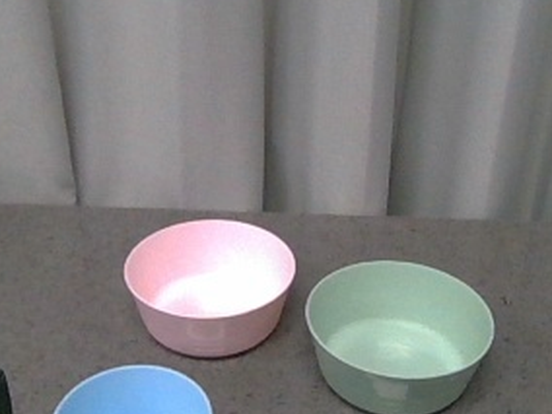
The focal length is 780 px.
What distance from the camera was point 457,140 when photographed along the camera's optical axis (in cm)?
69.3

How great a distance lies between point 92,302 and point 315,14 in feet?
0.942

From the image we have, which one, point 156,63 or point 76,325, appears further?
point 156,63

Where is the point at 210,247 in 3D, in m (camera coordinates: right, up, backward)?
(-0.051, -0.032, -0.599)

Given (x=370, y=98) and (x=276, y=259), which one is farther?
(x=370, y=98)

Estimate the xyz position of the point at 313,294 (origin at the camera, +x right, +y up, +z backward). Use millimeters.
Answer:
(25, -59, -520)

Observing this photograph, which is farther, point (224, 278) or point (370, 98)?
point (370, 98)

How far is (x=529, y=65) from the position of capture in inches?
25.33

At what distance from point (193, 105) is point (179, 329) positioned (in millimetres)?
215

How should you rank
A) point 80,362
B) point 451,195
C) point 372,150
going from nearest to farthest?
point 80,362 < point 372,150 < point 451,195

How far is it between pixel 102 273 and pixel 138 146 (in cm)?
12.6

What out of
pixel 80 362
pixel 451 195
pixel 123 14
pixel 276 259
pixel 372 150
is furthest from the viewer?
pixel 451 195

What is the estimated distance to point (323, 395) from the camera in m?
0.496

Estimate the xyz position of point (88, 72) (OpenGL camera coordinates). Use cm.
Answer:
(-15.9, 11.3, -65.0)

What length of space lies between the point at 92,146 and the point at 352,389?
34.2 cm

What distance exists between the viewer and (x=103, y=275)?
60.7cm

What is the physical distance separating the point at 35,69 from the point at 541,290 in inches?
17.39

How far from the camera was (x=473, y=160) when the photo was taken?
2.270 ft

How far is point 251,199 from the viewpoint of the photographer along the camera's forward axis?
0.701m

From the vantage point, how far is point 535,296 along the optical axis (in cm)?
59.5

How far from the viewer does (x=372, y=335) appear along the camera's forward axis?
543 mm

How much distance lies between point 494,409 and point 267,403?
0.143m

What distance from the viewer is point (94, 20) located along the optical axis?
62.5 cm
